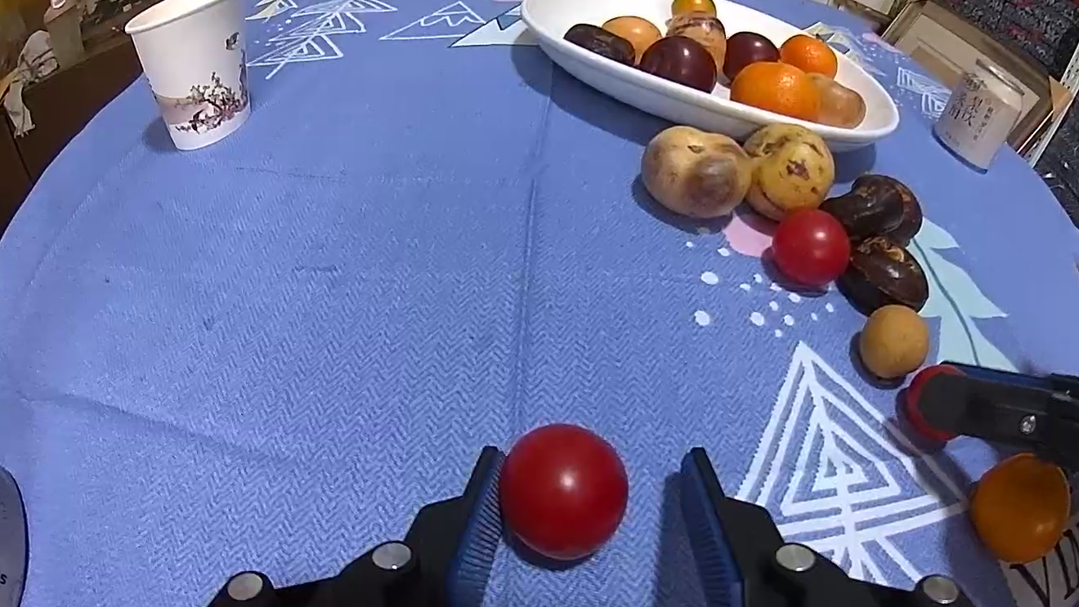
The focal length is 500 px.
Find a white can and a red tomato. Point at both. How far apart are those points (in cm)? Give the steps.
White can: pixel (973, 115), depth ~ 30.5 cm
Red tomato: pixel (565, 490), depth ~ 10.1 cm
Offset in the image plane ~ 39.7 cm
Depth offset = 30.5 - 10.1 = 20.4 cm
Distance = sqrt(offset in the image plane**2 + depth offset**2) = sqrt(39.7**2 + 20.4**2) = 44.6 cm
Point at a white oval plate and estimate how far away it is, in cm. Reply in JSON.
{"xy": [578, 1], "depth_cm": 31.6}
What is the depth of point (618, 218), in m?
0.198
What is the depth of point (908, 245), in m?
0.229
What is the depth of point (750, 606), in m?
0.069
